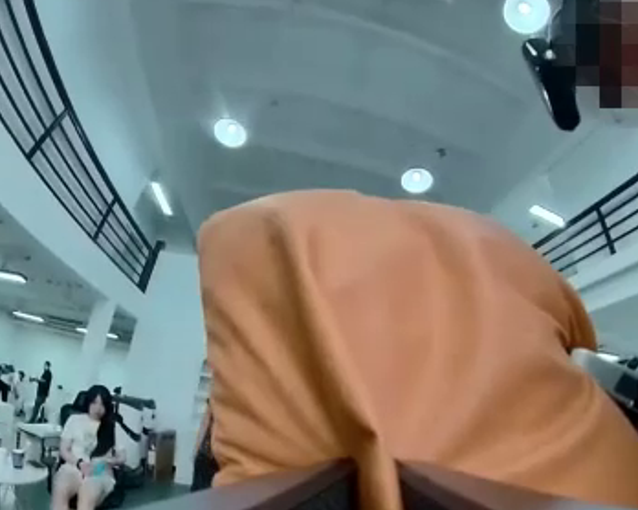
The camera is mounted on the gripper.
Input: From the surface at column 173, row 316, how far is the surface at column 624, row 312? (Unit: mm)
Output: 6489
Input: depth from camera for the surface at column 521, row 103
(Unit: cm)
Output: 375.5
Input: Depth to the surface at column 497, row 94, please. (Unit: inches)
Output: 150.9
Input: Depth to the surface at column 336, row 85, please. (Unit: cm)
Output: 452.1
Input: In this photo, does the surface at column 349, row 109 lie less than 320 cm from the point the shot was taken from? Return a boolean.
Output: False
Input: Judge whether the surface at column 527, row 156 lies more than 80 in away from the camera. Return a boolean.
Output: True
